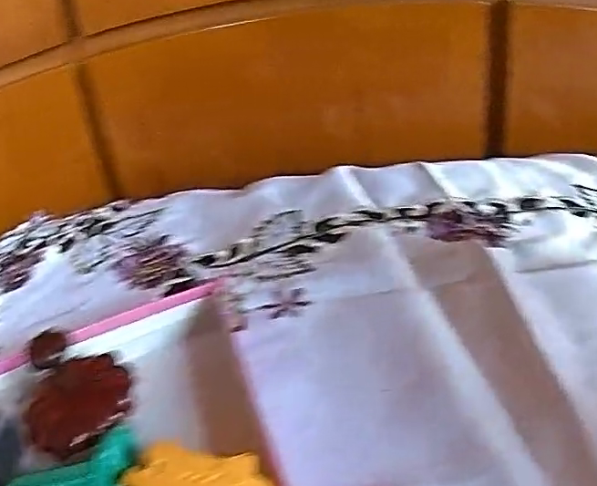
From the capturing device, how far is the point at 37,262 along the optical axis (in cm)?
45.0

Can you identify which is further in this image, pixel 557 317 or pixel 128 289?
pixel 128 289

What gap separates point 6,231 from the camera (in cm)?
56.6

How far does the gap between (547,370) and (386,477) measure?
10.9 centimetres

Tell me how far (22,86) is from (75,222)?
0.151 metres

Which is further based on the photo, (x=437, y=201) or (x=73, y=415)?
(x=437, y=201)

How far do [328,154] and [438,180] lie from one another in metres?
0.127

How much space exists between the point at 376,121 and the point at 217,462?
395 mm

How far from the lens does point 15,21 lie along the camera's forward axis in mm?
455

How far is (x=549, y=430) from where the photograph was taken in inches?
9.31

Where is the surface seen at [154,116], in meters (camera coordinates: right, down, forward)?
(-0.138, -0.125, 0.518)

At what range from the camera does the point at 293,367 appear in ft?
0.970

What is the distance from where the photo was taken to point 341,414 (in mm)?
263

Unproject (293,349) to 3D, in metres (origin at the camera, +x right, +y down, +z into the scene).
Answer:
(-0.003, 0.059, 0.307)

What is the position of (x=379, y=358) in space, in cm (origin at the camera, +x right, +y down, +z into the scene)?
(4.3, 6.2, 29.3)

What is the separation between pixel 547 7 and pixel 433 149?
18.7cm

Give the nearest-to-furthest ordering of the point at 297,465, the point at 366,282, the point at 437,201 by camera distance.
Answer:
the point at 297,465 < the point at 366,282 < the point at 437,201

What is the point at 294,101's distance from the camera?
0.520 m

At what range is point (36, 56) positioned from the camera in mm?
479

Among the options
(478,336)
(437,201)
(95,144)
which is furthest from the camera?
(95,144)

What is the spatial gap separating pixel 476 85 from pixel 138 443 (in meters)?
0.437

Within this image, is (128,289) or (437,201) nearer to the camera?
(128,289)

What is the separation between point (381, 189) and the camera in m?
0.460
